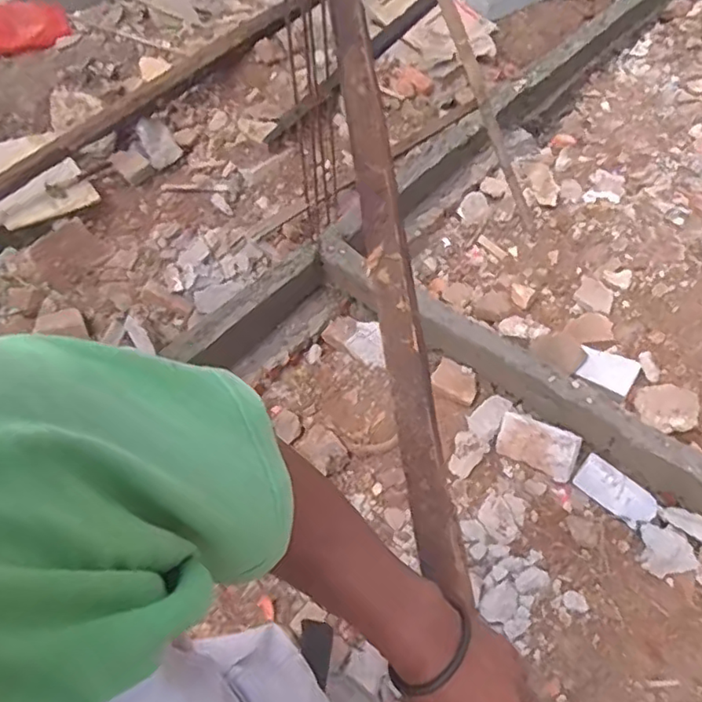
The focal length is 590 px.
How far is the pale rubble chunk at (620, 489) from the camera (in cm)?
144.9
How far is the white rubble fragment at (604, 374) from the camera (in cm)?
168.0
